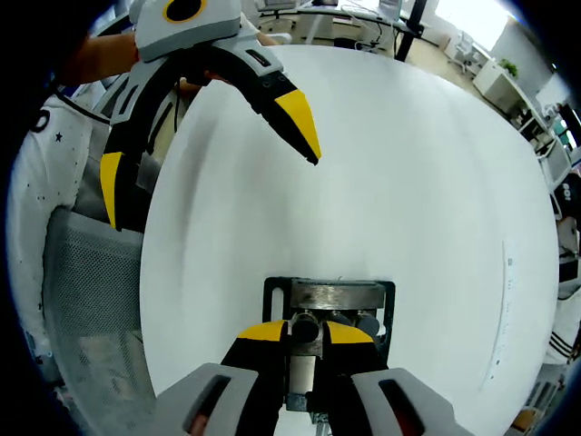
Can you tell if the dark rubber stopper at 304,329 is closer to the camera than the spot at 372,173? yep
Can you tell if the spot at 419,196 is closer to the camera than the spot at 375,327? nope
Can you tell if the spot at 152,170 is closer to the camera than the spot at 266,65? nope
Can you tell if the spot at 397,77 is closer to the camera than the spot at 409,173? nope
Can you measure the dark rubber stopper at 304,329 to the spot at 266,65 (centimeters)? 17.5
